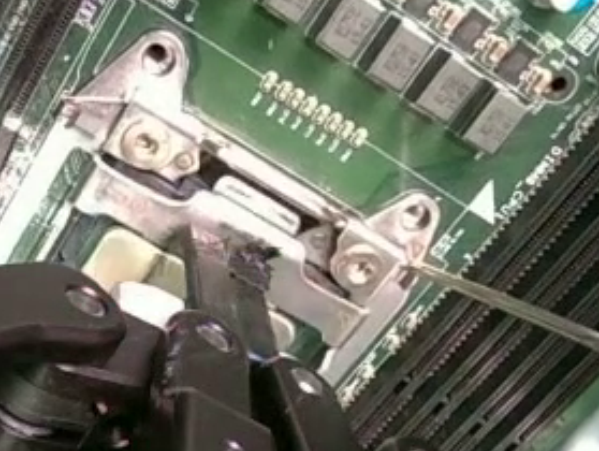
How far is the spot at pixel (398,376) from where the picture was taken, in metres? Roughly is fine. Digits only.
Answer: 0.18
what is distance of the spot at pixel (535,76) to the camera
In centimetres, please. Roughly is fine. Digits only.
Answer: 16
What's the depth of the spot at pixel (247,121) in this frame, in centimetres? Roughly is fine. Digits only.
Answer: 15
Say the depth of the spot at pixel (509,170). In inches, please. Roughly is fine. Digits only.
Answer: 7
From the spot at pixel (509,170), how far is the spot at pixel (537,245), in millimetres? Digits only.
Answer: 15
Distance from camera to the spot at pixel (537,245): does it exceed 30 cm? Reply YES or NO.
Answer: NO
